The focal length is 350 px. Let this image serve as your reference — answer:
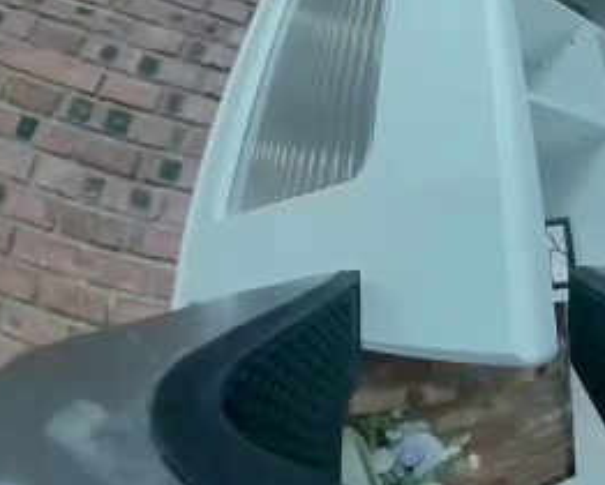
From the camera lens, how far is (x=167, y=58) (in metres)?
0.63

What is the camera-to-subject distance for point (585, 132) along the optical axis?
0.50 m

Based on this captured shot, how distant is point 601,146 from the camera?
509mm

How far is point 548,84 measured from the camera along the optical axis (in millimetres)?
651

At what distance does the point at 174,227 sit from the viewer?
612 mm

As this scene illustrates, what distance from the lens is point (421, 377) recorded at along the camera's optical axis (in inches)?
25.90

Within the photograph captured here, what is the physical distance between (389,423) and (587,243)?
0.51 meters

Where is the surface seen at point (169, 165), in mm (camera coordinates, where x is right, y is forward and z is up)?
(-226, 621, 115)

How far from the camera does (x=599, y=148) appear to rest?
51.6cm

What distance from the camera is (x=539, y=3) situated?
1.652 feet

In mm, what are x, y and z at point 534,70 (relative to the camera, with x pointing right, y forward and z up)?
(592, 698, 431)

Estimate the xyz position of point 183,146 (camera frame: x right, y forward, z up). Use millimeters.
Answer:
(-209, 627, 150)

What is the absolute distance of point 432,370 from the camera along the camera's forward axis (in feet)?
2.17

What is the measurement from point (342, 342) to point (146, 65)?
695mm

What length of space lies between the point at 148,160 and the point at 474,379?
2.322ft
